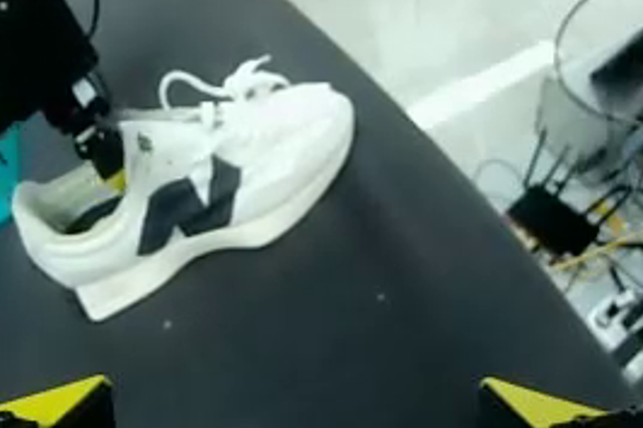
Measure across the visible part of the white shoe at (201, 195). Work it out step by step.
Real size ≈ 13.2 cm
Edge pixels: (140, 112), (241, 248)
Apparent size = sqrt((241 - 140)^2 + (248 - 112)^2) = 169 px
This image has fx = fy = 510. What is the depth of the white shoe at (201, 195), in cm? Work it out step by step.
Depth = focal length * real size / apparent size = 510 * 13.2 / 169 = 39.8 cm
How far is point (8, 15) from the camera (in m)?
0.230
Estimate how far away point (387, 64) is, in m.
1.692
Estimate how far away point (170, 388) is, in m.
0.350
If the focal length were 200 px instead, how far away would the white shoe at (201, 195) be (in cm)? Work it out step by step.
Depth = focal length * real size / apparent size = 200 * 13.2 / 169 = 15.6 cm
